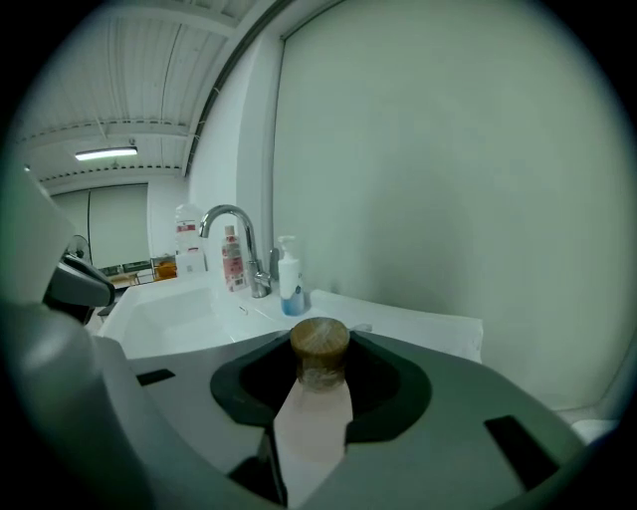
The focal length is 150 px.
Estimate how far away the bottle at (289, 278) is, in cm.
30.0
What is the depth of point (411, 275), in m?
0.35
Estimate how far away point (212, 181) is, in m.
0.89
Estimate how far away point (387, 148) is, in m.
0.35
